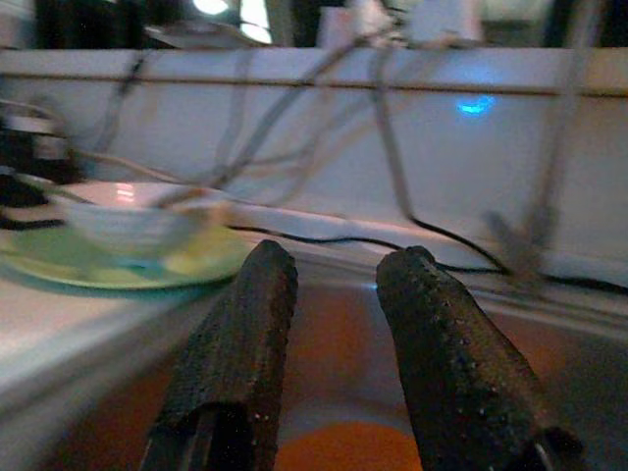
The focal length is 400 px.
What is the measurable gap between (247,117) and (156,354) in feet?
1.181

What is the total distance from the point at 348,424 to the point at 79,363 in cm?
27.7

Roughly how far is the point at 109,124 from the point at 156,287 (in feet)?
1.397

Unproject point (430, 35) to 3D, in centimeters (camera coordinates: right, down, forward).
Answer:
(12.1, -20.1, 40.1)

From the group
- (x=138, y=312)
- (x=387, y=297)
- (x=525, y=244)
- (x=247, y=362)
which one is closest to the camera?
(x=247, y=362)

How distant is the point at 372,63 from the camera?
444mm

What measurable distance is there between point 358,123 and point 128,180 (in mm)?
393

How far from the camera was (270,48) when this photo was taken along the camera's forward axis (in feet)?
1.588

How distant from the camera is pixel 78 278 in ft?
1.127

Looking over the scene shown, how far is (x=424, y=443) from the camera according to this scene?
69mm

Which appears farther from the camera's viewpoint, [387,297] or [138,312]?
[138,312]

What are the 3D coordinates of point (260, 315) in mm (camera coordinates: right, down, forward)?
(-9, 15, 71)

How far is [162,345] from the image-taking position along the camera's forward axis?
0.269 meters

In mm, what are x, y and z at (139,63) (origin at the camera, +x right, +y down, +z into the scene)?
(-247, -243, 563)

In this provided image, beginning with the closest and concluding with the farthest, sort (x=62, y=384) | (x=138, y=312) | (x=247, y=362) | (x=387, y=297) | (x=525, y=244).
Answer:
1. (x=247, y=362)
2. (x=387, y=297)
3. (x=62, y=384)
4. (x=138, y=312)
5. (x=525, y=244)

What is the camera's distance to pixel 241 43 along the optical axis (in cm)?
48.9

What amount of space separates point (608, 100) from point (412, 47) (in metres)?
0.197

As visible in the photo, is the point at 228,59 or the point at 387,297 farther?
the point at 228,59

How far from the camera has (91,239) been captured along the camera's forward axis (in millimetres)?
368

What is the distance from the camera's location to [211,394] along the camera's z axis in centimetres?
5.8

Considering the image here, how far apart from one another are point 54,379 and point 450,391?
225 millimetres

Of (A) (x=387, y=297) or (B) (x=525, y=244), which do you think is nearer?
(A) (x=387, y=297)

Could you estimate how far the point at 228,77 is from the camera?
0.516 metres
